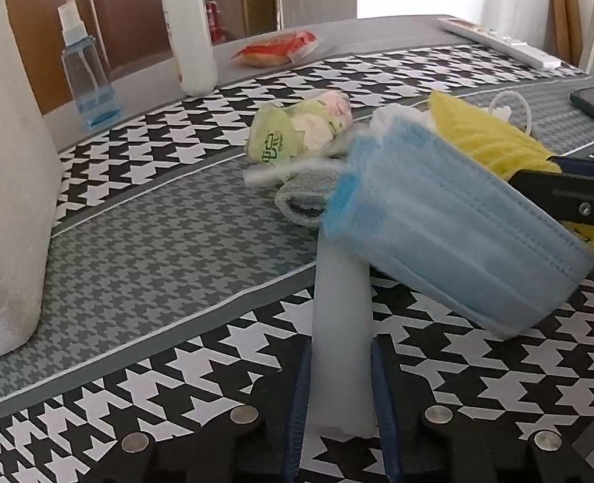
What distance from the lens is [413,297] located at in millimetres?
141

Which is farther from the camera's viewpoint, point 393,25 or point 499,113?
point 393,25

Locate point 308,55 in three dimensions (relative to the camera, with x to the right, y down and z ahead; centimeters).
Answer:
(0.8, -19.7, 34.8)

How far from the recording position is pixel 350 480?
0.10 metres

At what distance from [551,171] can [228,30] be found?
133.32 inches

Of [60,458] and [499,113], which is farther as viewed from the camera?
[499,113]

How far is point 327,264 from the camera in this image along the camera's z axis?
0.14m

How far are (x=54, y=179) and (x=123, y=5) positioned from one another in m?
3.56

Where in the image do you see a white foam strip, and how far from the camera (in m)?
[340, 331], 0.122 m

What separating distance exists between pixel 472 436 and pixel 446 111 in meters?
0.14

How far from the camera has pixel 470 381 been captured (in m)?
0.11

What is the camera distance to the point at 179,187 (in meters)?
0.21

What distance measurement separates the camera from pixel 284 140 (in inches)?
6.60

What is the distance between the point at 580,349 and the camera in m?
0.11

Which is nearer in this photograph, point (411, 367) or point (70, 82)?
point (411, 367)

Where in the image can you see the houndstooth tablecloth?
[114, 396]

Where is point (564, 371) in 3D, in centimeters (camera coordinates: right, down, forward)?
(10.4, 5.1, 10.7)

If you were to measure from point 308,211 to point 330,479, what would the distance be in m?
0.12

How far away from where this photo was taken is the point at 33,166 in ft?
0.61

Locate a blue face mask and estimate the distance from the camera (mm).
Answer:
(446, 234), 105 mm
